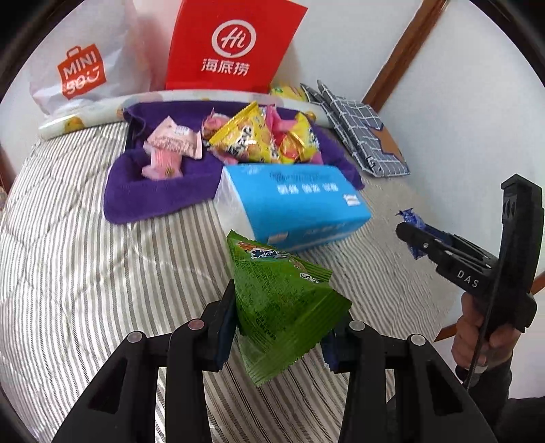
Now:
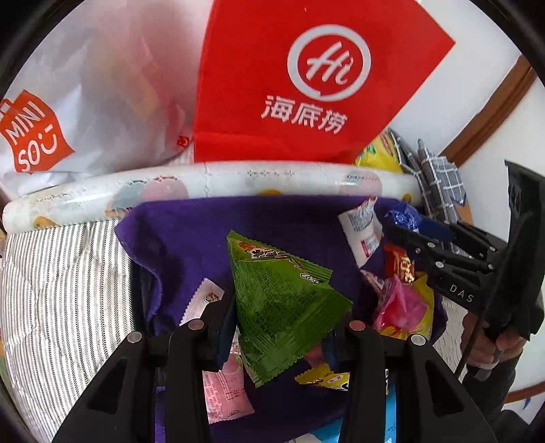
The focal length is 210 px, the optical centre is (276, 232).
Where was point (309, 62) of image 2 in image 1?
[222, 39]
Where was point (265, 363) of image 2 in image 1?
on the gripper
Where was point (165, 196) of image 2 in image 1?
[151, 100]
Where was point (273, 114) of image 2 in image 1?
[207, 68]
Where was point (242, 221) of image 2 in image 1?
[189, 113]
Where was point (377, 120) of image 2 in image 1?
[268, 65]
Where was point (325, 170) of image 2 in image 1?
[238, 92]
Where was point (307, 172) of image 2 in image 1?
[227, 92]
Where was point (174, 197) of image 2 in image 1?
[156, 101]
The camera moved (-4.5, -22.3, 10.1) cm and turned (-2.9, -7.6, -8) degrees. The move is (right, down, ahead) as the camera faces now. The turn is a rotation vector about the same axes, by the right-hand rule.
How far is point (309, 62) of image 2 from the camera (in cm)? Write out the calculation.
Match in image 1: (222, 39)
Lens distortion: too large to triangulate
Depth by eye ≈ 14.0 cm
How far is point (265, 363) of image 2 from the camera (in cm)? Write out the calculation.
Match in image 1: it moves with the camera, so can't triangulate
Depth by eye ≈ 8.0 cm
